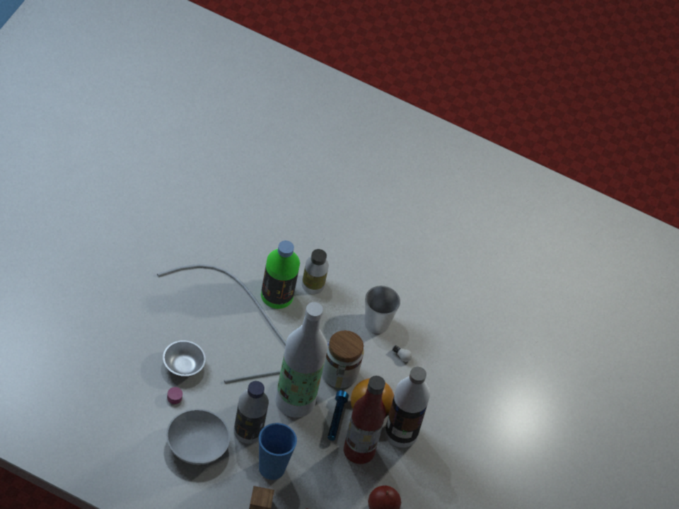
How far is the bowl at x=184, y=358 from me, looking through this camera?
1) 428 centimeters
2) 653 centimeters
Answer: 1)
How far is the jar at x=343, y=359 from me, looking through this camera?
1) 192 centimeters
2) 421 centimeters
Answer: 2)
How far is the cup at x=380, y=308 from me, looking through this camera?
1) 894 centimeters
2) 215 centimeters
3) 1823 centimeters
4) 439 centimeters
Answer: 4)
